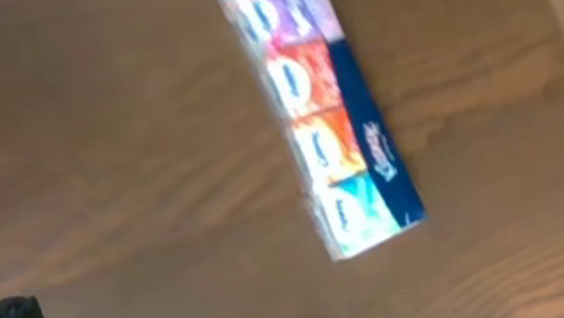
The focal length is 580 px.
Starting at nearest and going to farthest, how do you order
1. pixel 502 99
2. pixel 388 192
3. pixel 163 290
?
pixel 388 192 → pixel 163 290 → pixel 502 99

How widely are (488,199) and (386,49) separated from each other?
0.163 metres

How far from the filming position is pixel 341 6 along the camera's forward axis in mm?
518

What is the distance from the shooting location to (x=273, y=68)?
44.5cm

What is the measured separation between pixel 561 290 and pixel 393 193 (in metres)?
0.195

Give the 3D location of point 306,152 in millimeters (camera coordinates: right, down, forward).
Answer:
(20, -5, 434)

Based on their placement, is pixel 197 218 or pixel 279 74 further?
pixel 197 218

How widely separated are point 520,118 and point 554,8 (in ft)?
0.407

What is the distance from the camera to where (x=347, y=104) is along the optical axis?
17.41 inches

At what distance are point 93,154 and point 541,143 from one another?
15.15 inches

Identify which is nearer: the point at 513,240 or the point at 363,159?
the point at 363,159

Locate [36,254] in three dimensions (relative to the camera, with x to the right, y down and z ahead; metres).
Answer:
(-0.176, 0.069, 0.468)

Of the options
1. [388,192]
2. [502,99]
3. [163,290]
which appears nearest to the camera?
[388,192]

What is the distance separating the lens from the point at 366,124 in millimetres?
441

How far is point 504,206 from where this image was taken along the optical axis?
49.6 centimetres

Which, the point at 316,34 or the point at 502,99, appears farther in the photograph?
the point at 502,99

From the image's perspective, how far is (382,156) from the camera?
1.430ft

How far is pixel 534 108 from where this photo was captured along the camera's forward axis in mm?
514

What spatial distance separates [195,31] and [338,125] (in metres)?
0.156

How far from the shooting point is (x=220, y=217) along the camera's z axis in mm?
480

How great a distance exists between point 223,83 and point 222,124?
0.116ft

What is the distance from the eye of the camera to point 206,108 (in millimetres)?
494

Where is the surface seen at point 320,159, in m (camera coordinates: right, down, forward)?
(0.030, 0.000, 0.433)
